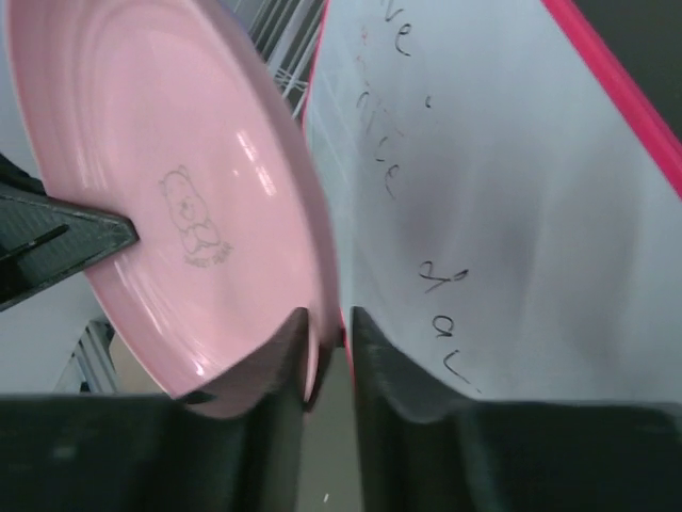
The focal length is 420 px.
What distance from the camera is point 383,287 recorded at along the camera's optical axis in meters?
0.291

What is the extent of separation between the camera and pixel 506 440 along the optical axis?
32 millimetres

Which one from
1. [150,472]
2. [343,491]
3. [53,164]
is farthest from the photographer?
[343,491]

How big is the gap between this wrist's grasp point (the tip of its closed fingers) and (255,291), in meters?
0.035

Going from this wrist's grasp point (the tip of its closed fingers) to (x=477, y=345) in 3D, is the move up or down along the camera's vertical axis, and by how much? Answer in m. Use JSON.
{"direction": "down", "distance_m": 0.020}

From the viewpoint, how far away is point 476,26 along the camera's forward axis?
17.9 cm

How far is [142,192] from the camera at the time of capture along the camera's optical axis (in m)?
0.201

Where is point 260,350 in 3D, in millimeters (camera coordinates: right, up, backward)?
(-20, -22, -102)

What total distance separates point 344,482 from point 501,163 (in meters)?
0.309

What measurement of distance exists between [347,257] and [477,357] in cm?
18.0

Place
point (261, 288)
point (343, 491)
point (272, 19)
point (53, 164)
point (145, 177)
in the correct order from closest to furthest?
point (261, 288)
point (145, 177)
point (53, 164)
point (343, 491)
point (272, 19)

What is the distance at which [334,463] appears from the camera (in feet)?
1.230

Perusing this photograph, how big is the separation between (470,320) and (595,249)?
0.076 metres

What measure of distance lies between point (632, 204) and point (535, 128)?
1.87 inches

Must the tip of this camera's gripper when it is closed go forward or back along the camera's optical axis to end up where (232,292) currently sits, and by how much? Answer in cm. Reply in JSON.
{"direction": "forward", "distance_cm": 2.8}

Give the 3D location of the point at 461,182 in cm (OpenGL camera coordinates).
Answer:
(5.7, 3.6, -19.8)

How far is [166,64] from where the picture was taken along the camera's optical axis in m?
0.146

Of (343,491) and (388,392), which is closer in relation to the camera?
(388,392)

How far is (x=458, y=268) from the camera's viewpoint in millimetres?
205

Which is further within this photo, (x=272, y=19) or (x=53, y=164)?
(x=272, y=19)

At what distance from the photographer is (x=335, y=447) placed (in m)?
0.378

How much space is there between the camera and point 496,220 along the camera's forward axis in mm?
177

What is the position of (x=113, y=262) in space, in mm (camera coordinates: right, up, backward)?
(-129, -2, -236)

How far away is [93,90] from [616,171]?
0.681 ft

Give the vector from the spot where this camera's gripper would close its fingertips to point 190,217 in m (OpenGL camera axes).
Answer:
(-0.061, 0.038, -0.030)

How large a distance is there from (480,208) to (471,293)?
0.132 feet

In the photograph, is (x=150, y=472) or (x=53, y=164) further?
(x=53, y=164)
